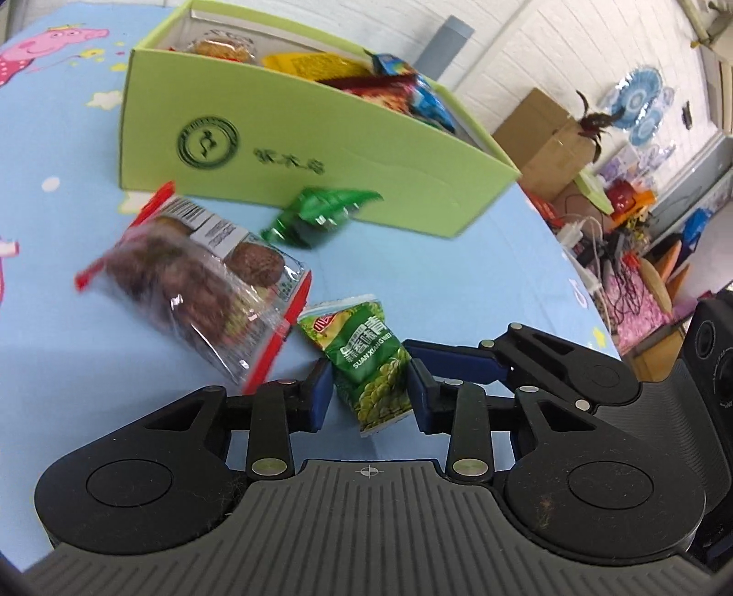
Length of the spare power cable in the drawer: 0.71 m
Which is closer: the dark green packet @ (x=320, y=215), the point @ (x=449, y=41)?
The dark green packet
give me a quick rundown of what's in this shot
A black gripper is closing on a small snack packet on a light blue tabletop, with other packets and a light green box of snacks nearby and clutter in the background.
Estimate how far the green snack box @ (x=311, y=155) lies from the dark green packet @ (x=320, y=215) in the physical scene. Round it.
Around 4 cm
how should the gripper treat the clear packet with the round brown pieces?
Grip it gently so the pieces inside don't get crushed.
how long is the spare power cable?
0.71 m
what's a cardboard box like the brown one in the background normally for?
storing or shipping things
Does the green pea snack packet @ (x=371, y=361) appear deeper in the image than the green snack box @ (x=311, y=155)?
No
